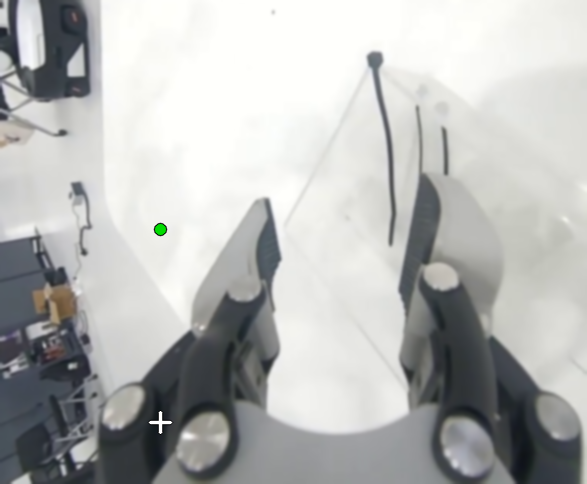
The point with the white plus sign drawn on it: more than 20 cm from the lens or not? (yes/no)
no
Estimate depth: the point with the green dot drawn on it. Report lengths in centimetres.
39.4 cm
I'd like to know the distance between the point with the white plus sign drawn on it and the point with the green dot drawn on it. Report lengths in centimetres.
33.9 cm
